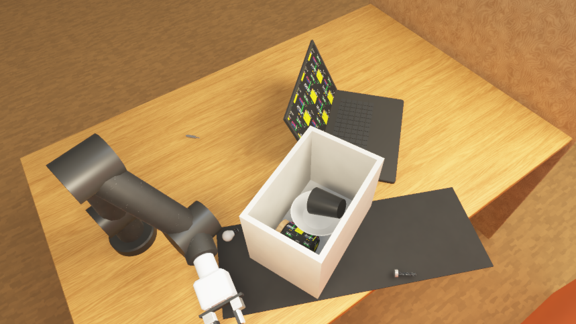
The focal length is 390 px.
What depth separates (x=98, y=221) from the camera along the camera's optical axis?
2.879 feet

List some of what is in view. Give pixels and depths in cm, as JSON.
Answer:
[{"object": "bulb", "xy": [229, 235], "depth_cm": 101.2}, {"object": "laptop", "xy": [345, 113], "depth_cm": 127.9}, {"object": "cup", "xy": [325, 204], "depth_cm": 95.8}]

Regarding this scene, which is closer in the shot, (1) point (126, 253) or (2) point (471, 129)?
(1) point (126, 253)

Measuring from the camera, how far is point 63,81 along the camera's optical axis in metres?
2.490

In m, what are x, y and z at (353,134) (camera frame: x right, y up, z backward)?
(0.206, 0.087, -1.225)

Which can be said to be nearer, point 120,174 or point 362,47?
point 120,174

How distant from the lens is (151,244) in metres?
1.023

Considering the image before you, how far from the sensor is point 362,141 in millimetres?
1206

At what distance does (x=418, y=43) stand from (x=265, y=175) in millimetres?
839

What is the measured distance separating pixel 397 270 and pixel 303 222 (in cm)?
25.8

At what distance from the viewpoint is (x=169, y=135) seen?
1.260m

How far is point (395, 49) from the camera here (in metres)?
1.490

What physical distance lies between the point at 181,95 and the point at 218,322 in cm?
84.8

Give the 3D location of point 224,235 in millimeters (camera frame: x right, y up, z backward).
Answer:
(-164, -190, -1011)

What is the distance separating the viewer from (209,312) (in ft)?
2.542

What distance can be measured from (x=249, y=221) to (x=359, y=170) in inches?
12.62

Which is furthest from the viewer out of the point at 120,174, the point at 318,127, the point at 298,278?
the point at 318,127

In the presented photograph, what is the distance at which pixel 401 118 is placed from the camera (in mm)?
1262
